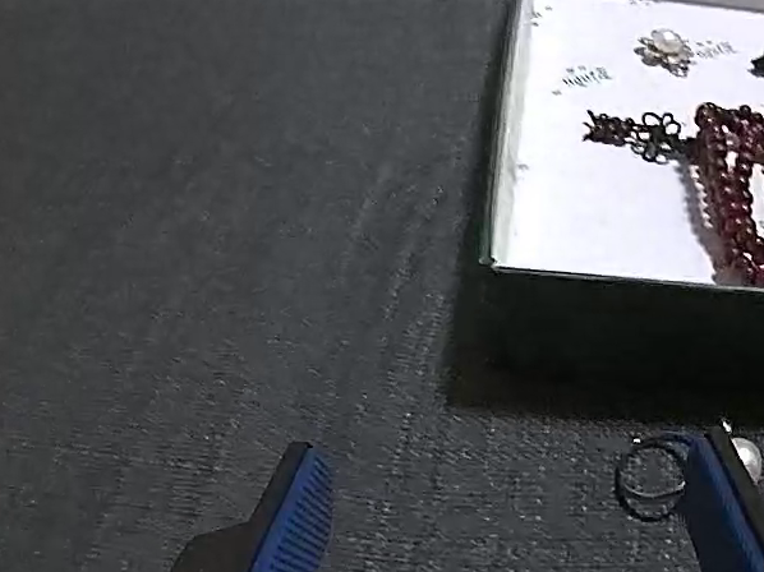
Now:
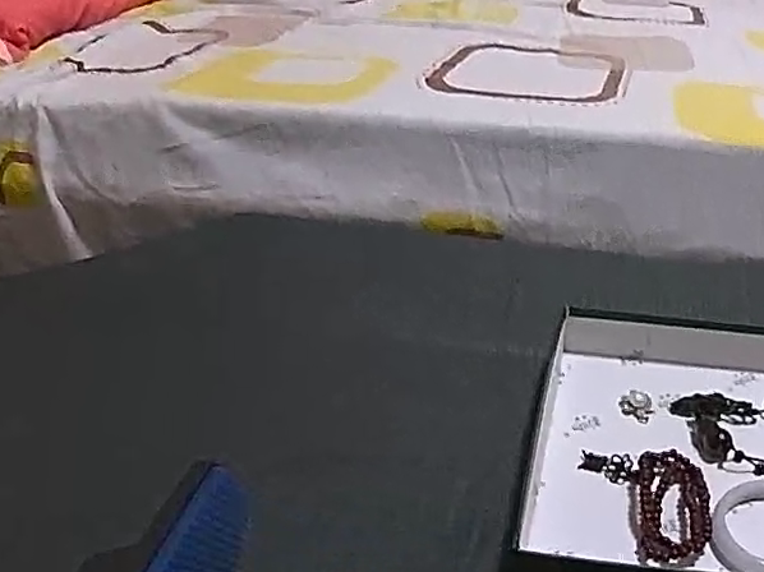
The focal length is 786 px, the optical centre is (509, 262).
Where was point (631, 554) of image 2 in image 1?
[707, 272]
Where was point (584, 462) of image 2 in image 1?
[594, 131]
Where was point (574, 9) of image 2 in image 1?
out of view
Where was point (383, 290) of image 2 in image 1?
out of view
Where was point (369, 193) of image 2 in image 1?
out of view
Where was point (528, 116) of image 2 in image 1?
out of view
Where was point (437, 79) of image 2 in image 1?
out of view
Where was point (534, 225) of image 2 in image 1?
out of view
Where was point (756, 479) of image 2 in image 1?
out of view
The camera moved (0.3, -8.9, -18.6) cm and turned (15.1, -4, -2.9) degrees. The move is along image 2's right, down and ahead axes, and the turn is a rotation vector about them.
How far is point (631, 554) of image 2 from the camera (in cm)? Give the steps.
In image 1: (707, 272)
Lens distortion: too large to triangulate
Depth: about 37.7 cm
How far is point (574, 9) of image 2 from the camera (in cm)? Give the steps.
In image 1: out of view, so can't triangulate
Depth: about 123.4 cm
